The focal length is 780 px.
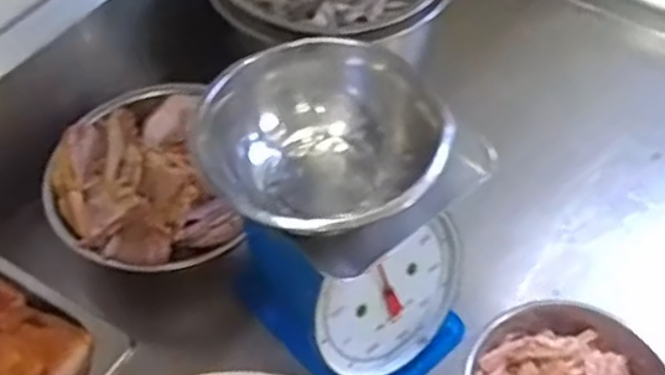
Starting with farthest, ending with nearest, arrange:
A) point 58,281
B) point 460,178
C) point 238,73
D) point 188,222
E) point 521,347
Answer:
point 58,281 → point 188,222 → point 521,347 → point 460,178 → point 238,73

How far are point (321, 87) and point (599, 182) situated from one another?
1.372 feet

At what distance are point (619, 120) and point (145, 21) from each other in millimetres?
564

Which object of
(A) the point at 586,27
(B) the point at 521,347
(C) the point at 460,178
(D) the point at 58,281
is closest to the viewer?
(C) the point at 460,178

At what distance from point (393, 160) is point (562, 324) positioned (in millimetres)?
250

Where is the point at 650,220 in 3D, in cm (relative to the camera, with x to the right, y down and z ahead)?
(33.1, 3.5, 81.5)

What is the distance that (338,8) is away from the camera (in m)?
0.794

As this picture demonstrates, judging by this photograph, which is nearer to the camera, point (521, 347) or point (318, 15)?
point (521, 347)

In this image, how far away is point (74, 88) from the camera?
89.0cm

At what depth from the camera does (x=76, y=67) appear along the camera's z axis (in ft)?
2.917

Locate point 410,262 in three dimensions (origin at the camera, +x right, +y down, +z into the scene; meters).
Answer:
(0.067, 0.065, 0.672)

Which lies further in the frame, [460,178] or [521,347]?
[521,347]

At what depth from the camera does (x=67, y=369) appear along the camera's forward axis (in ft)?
1.991

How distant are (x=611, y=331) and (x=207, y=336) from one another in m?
0.433

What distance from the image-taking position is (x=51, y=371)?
603mm

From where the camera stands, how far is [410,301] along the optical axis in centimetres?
69.3

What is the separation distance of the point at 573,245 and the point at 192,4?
532mm

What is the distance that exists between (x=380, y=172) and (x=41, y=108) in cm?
46.9

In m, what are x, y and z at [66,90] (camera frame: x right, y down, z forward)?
(-0.302, -0.110, 0.883)

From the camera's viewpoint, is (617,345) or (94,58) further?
(94,58)

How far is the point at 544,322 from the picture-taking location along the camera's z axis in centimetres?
70.1

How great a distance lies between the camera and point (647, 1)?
1.001 meters

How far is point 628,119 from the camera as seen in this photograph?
2.898 feet
